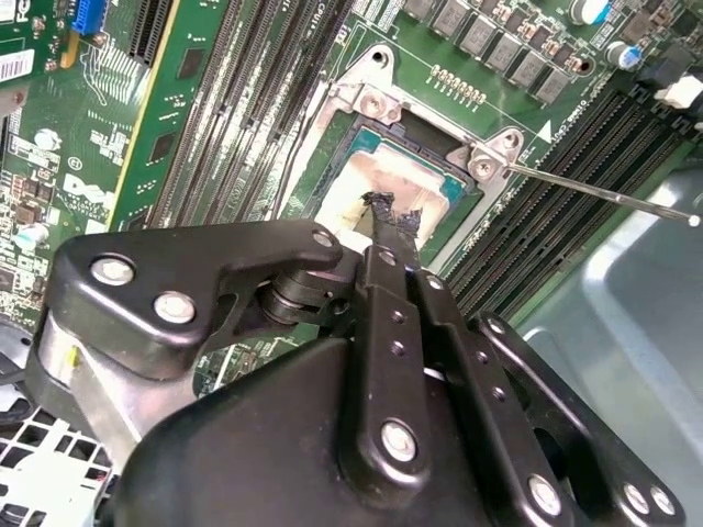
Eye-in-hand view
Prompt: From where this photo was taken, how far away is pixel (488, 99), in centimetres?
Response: Maybe 15.0 cm.

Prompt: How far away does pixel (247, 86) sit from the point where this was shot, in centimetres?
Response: Close to 14.6 cm.

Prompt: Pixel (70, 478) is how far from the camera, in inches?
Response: The camera is 9.1 in from pixel (70, 478).

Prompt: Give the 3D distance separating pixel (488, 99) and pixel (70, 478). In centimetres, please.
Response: Just about 27.3 cm.

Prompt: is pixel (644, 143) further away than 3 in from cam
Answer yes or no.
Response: Yes

